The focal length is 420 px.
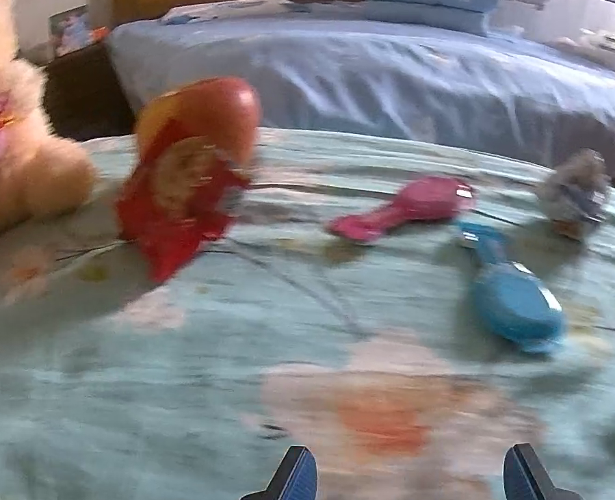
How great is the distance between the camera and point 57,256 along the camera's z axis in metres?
0.248

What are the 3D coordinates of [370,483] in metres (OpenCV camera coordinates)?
(0.019, 0.078, 0.125)

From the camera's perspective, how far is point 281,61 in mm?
460

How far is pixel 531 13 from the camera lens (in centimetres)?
171.1

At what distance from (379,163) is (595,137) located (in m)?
0.660

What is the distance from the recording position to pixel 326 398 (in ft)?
0.510

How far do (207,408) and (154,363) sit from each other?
0.036 metres

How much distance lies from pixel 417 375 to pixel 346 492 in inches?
2.31

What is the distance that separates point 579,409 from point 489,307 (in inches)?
2.49

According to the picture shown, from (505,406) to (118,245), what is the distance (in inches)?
9.19

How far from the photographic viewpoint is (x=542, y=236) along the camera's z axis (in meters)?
0.249

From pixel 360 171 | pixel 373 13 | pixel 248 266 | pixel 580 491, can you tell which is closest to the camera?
pixel 580 491

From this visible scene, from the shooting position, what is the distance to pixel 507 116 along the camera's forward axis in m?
0.559

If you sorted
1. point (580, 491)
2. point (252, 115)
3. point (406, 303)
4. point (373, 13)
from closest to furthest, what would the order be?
point (580, 491), point (406, 303), point (252, 115), point (373, 13)

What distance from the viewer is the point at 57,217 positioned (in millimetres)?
288

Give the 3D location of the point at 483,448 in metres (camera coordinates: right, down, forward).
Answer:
(0.063, 0.072, 0.132)

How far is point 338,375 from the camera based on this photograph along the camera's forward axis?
16.4cm

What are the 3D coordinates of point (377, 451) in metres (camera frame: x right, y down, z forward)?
(0.023, 0.071, 0.135)

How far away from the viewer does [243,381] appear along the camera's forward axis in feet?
0.538

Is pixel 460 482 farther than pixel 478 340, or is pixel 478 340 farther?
pixel 478 340

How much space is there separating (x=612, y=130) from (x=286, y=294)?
883 mm

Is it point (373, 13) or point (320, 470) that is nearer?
point (320, 470)

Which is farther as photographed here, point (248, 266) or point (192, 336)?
point (248, 266)
